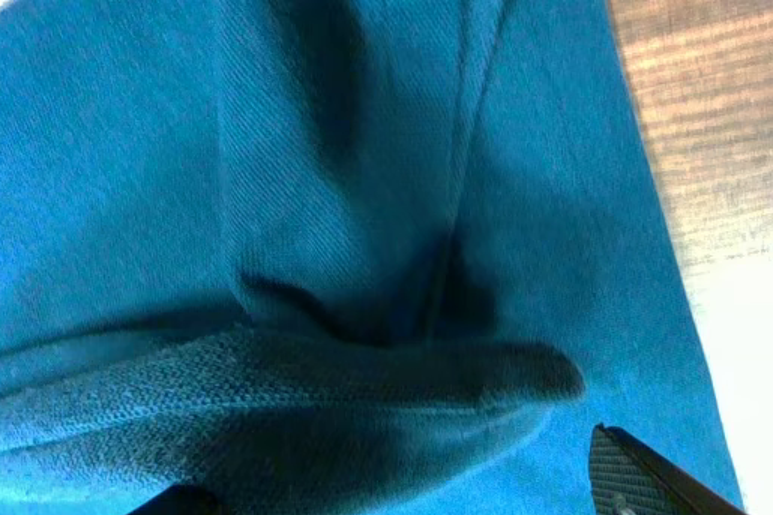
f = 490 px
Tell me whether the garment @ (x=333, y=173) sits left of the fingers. Yes.
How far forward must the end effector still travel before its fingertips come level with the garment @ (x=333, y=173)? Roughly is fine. 5 centimeters.
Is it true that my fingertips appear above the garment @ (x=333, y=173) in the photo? No.
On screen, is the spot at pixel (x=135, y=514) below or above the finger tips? Below.
